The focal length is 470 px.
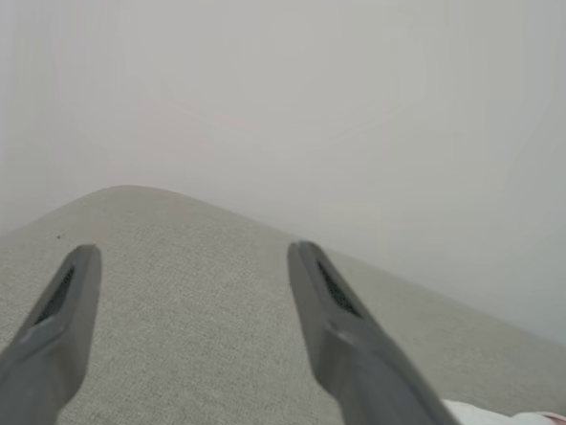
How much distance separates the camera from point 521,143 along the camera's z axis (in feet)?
2.019

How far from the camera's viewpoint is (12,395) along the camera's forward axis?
2.56 inches

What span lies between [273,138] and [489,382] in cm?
39.4

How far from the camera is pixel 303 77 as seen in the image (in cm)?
62.2

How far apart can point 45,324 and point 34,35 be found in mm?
753

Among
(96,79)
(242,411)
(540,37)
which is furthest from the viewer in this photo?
(96,79)

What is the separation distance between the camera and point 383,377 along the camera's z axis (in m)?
0.072

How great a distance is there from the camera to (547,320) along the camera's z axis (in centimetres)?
70.2

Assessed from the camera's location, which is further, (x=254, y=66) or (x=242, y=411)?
(x=254, y=66)

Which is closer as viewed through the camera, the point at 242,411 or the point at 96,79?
the point at 242,411

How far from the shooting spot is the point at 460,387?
37.4 cm

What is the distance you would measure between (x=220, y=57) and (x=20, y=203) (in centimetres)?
48.3

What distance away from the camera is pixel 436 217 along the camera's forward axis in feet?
2.196

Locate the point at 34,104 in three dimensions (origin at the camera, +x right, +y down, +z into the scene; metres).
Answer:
(-0.415, -0.181, 0.724)

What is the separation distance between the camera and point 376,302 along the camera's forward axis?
1.460 ft

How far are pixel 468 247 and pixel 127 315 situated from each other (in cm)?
49.6

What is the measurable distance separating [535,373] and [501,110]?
12.43 inches

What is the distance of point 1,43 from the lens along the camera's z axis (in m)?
0.691

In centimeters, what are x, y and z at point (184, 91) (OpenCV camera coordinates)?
(-14.2, -17.5, 66.0)

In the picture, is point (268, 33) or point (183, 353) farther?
point (268, 33)

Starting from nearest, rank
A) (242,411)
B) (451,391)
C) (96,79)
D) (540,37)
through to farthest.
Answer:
(242,411) → (451,391) → (540,37) → (96,79)

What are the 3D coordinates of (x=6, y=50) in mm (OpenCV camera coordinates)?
(-459, -271, 704)

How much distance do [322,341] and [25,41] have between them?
79.0 cm
